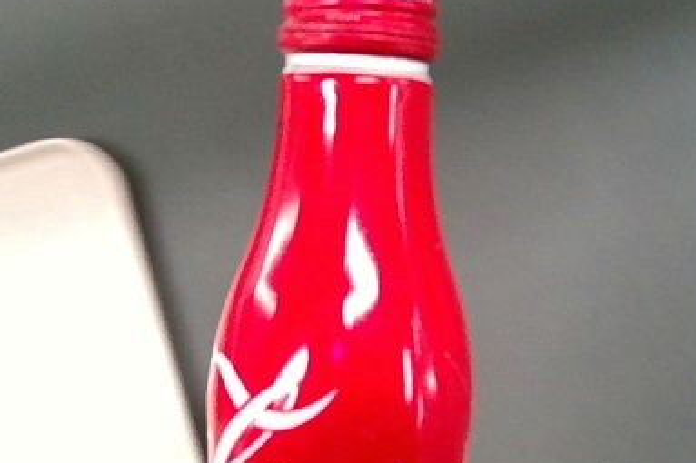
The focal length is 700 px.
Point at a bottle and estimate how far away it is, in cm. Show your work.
Pixel: (340, 374)
Edge pixels: (218, 331), (464, 331)
Size in the image = 464 - 218 = 246 px
True size ≈ 4.1 cm
Distance from the camera = focal length * true size / size in the image = 700 * 4.1 / 246 = 11.7 cm
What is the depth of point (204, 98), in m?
0.376
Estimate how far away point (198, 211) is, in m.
0.380
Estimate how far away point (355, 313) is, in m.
0.107
